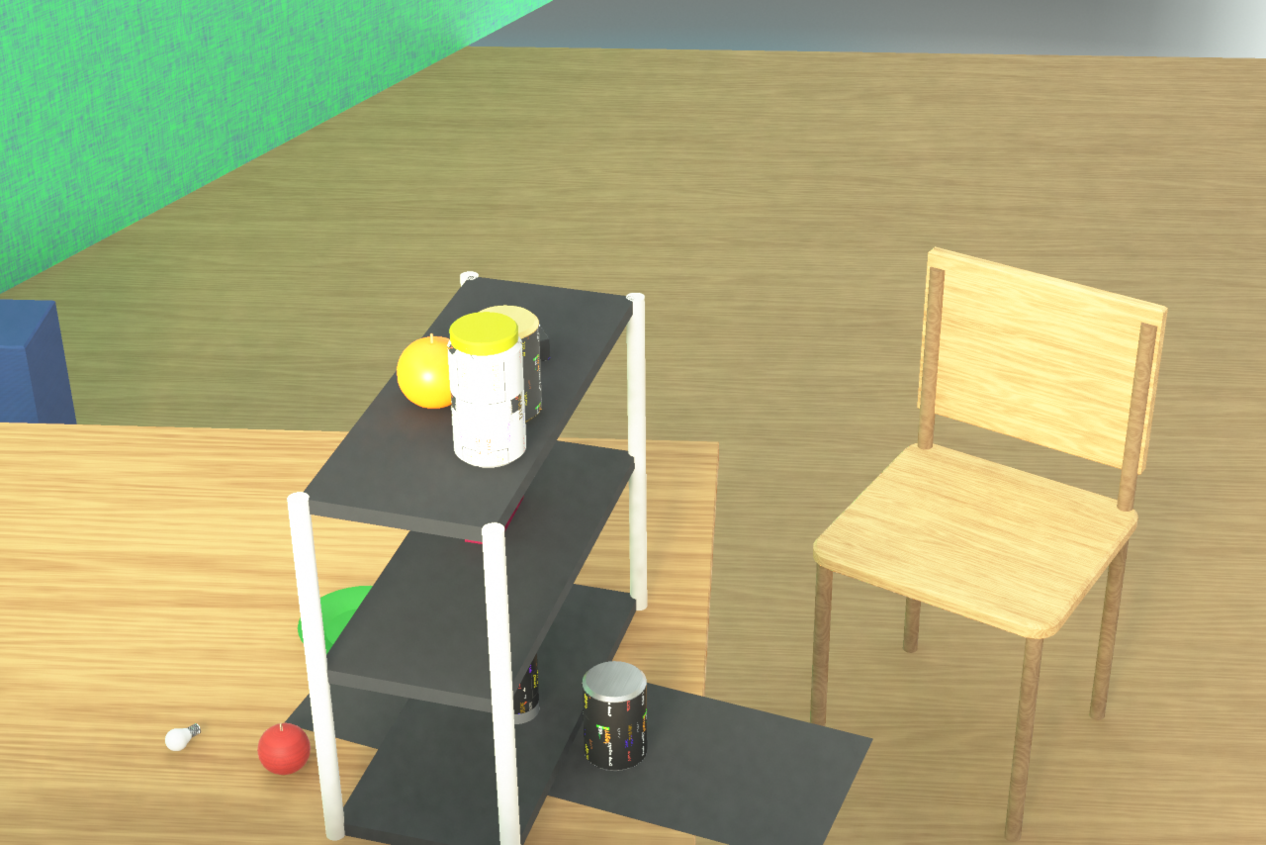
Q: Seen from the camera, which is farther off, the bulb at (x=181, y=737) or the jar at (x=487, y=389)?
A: the bulb
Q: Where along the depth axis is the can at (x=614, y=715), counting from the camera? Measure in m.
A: about 2.39 m
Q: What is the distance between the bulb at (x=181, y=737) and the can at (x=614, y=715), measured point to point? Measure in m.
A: about 0.52 m
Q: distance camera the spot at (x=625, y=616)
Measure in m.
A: about 2.66 m
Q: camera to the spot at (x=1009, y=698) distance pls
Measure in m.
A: about 3.89 m
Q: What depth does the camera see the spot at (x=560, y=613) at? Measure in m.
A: about 2.67 m
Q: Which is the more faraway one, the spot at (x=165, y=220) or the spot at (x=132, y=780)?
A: the spot at (x=165, y=220)
